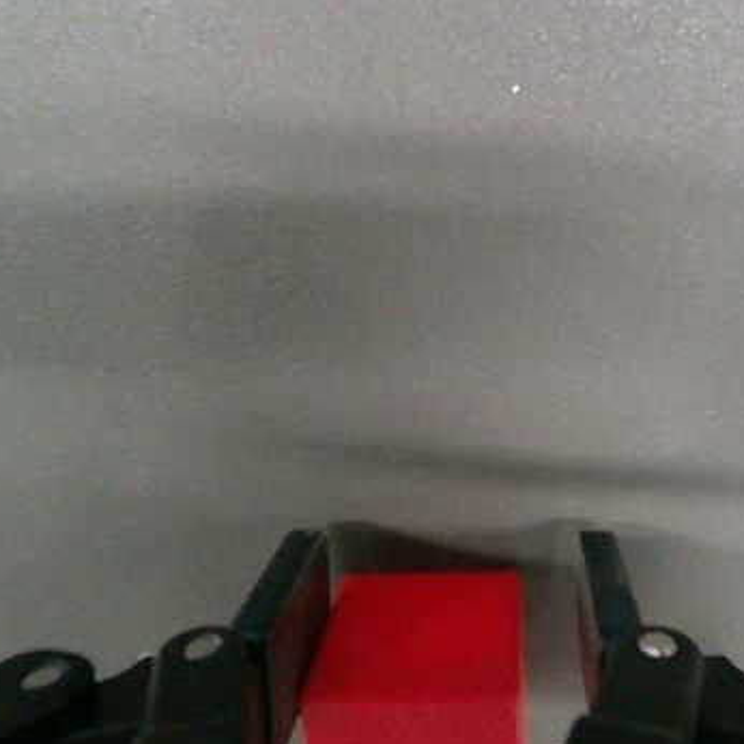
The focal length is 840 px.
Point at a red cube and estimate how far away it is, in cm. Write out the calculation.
Position in the image: (420, 680)
Edge pixels: (306, 688), (523, 688)
Size in pixels = 523 - 306 = 217 px
True size: about 3.4 cm
Distance from the camera = focal length * true size / size in pixels = 840 * 3.4 / 217 = 13.2 cm
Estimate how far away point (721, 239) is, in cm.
14.4
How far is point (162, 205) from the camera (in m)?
0.143
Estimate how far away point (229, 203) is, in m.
0.143
